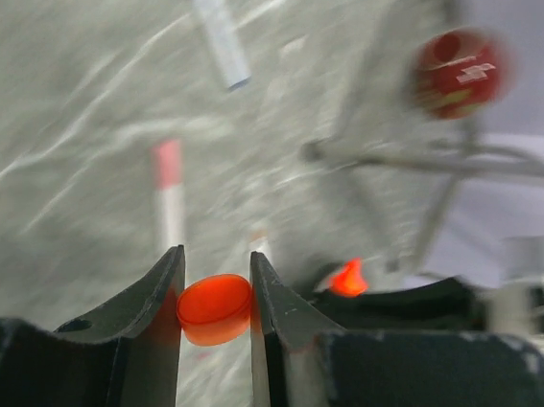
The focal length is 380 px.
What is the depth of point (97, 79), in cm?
21.5
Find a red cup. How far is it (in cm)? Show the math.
Position in the image: (461, 65)
Edge pixels: (462, 28), (462, 117)
Size in the image = 117 - 28 = 89 px
Real size ≈ 10.3 cm
Distance = focal length · real size / size in the image = 380 · 10.3 / 89 = 44.0 cm
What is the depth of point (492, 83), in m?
0.428
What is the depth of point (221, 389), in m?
0.369
